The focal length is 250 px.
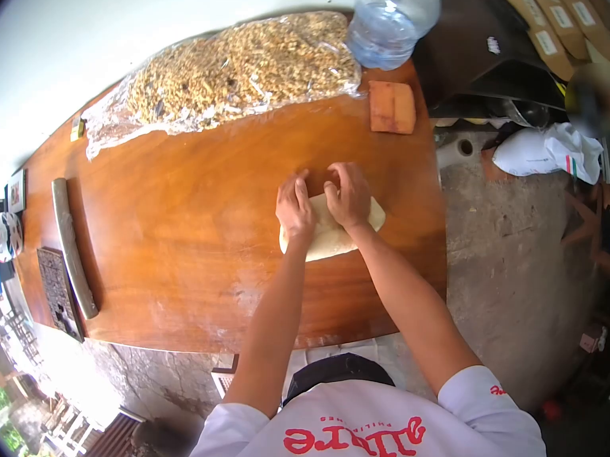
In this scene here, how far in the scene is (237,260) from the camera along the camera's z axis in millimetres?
581

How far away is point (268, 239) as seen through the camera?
1.873 feet

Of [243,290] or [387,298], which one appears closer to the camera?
[387,298]

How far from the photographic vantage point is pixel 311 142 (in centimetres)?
54.1

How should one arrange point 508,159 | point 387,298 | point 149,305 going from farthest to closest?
point 508,159
point 149,305
point 387,298

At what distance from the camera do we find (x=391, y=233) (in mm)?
556

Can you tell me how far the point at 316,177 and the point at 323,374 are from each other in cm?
46.2

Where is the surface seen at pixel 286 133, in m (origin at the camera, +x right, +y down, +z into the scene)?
(-0.044, -0.219, 0.536)

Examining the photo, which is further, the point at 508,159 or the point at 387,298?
the point at 508,159

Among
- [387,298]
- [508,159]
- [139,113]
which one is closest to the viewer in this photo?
[387,298]

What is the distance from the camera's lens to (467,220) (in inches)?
48.99

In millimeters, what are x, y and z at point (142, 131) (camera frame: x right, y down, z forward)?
(-445, -264, 522)

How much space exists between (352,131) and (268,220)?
0.948 ft

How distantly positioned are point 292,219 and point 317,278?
7.14 inches

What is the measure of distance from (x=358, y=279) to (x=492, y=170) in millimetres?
1359

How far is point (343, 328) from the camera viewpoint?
0.597 meters

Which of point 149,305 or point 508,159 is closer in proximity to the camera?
point 149,305

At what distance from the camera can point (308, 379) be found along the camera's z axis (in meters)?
0.497

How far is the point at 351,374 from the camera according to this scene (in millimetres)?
478

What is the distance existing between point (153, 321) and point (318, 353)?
0.526 m

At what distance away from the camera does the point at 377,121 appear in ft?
1.663

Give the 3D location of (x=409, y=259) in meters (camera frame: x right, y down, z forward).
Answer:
(0.258, 0.076, 0.560)

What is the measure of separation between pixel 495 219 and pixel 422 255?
3.972 ft
